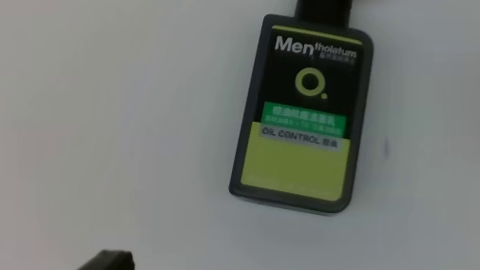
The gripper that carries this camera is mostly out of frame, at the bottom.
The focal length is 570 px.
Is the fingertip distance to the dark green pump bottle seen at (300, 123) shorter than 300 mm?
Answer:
Yes.
